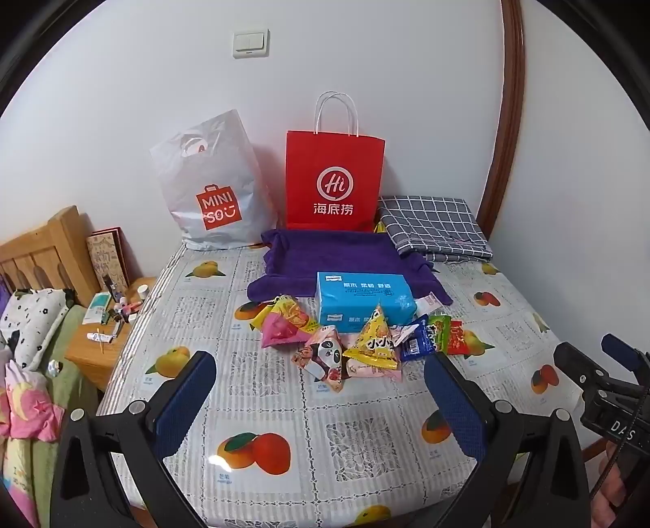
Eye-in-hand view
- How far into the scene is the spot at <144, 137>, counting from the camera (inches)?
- 18.7 in
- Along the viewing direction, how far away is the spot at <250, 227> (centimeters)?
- 55.5 cm
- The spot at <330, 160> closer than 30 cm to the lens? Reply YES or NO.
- NO
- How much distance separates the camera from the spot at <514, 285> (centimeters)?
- 65.4 cm
